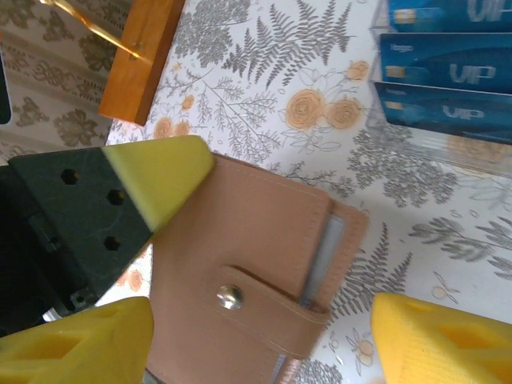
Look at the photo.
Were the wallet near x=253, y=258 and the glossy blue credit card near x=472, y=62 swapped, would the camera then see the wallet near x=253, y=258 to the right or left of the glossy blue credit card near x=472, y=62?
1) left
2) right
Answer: 2) right
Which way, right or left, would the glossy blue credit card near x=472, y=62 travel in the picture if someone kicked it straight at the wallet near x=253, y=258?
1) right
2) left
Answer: 2) left
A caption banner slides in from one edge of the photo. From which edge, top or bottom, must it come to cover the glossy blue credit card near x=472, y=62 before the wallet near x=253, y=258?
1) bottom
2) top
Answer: 2) top
